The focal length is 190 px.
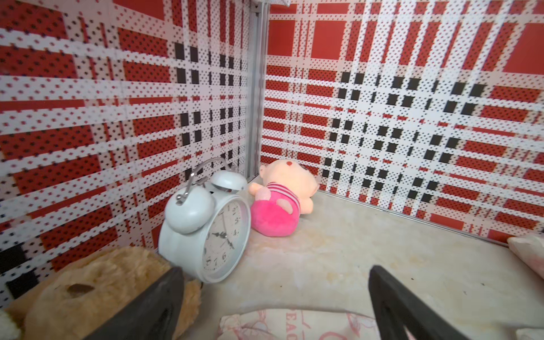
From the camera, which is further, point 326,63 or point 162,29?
point 326,63

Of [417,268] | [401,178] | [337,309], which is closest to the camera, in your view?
[337,309]

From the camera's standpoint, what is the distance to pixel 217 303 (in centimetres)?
23.5

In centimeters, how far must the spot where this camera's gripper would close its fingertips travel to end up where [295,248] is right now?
24.6

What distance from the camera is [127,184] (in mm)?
278

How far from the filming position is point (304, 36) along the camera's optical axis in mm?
449

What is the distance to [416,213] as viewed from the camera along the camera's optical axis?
491 millimetres

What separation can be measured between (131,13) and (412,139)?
1.814 ft

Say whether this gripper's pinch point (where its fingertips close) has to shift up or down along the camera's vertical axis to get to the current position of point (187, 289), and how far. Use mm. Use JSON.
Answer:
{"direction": "down", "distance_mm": 62}

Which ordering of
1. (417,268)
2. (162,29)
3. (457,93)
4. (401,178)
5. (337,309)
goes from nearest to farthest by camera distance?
1. (337,309)
2. (162,29)
3. (417,268)
4. (457,93)
5. (401,178)

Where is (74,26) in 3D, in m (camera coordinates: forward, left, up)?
(0.194, 0.203, 0.135)

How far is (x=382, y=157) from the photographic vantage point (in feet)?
1.576

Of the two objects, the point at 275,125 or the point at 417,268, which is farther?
the point at 275,125

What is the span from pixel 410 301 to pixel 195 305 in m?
0.187

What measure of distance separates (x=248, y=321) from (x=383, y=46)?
51.2 cm

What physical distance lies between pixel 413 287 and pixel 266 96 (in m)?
0.490

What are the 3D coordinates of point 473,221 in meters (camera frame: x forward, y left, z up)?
(0.453, -0.472, -0.118)

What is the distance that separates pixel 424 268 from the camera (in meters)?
0.316

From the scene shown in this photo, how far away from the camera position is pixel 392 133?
1.490ft

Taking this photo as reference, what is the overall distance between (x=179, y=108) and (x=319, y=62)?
33.0cm

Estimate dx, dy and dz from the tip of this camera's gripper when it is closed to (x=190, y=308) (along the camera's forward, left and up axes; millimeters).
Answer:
(84, 79, -73)

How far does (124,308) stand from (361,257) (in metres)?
0.339

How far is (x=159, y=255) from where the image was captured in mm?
207

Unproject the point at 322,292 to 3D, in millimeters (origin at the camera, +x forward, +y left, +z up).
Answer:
(261, -65, -159)

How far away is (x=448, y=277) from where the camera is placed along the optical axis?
30.4 cm

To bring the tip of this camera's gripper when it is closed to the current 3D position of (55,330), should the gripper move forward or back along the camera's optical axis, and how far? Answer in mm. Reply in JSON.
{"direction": "forward", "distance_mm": 19}
